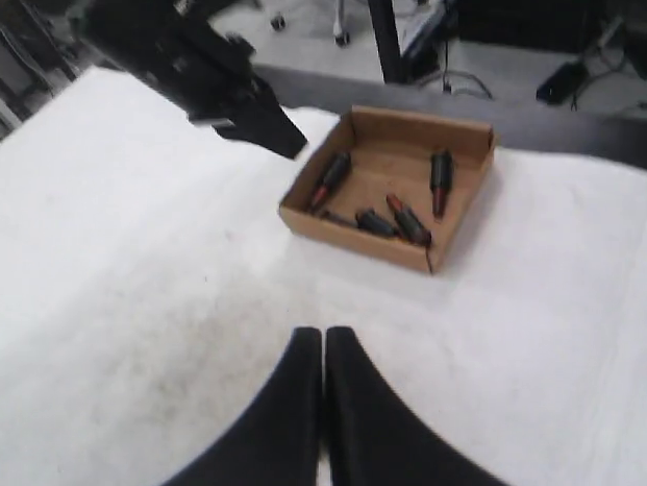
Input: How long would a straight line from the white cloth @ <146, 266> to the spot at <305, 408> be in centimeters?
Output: It's about 48.3 cm.
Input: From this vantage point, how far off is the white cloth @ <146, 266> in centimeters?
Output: 53.2 cm from the camera.
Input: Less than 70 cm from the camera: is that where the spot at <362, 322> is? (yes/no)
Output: Yes
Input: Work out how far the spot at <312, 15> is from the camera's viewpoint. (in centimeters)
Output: Roughly 218.6 cm from the viewpoint.
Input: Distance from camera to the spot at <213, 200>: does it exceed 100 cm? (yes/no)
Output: No
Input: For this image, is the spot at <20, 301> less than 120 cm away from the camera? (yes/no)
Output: Yes
